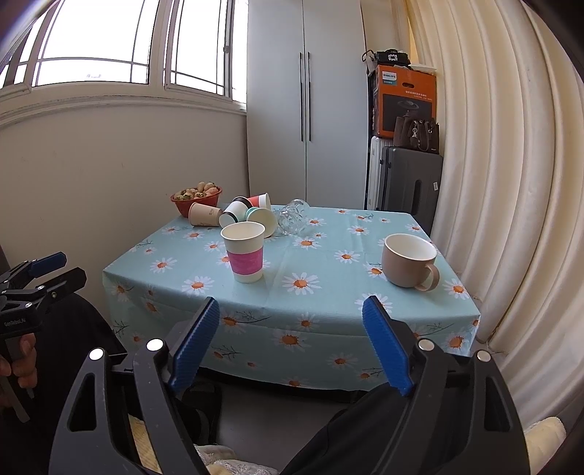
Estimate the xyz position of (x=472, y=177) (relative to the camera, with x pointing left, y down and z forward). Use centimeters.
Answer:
(-92.8, -32.9, 81.8)

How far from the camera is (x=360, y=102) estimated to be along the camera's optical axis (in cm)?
145.5

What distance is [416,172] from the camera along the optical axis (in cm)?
115.4

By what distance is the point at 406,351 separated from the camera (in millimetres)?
69

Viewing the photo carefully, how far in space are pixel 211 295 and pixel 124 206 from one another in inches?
27.28

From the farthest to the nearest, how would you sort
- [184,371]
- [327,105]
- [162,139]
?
[327,105] → [162,139] → [184,371]

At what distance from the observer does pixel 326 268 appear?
1.402 ft

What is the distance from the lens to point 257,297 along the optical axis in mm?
355

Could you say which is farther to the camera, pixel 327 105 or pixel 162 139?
pixel 327 105

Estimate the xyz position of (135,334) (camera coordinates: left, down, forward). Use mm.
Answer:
(379, 225, 423)

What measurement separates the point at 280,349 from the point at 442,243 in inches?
51.21

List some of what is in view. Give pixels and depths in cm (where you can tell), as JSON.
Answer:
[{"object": "pink sleeve", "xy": [244, 257], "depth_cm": 36.1}, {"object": "daisy cloth", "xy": [328, 292], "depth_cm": 36.2}, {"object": "tan mug", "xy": [410, 262], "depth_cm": 31.7}, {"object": "clear glass", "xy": [294, 215]}]

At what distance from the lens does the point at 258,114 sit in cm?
165.7

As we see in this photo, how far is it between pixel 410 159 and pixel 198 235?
1213 millimetres

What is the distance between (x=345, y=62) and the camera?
1.314 meters

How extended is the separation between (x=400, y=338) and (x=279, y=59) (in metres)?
2.041

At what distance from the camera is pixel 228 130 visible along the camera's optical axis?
150.3cm

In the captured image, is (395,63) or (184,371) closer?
(184,371)
